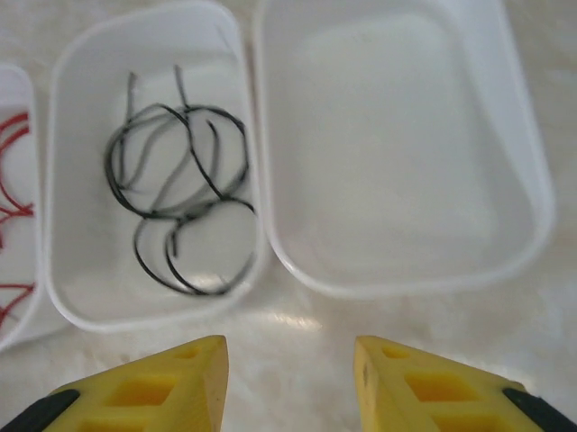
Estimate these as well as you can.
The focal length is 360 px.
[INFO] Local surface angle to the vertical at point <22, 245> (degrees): 90
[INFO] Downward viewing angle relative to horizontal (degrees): 72
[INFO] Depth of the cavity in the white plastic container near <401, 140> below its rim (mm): 62
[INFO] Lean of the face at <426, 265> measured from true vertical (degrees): 88
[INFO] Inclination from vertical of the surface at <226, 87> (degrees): 85
